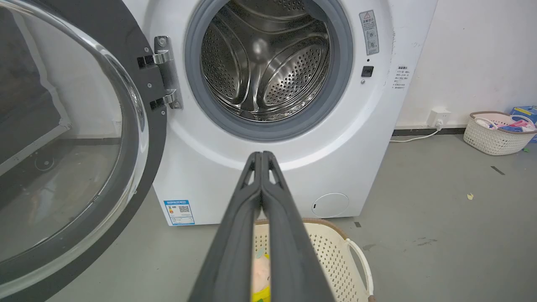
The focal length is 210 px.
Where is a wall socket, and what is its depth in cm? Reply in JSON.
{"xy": [441, 113], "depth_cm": 103.4}
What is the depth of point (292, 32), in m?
0.681
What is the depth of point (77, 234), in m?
0.263
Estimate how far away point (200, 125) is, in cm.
46.7
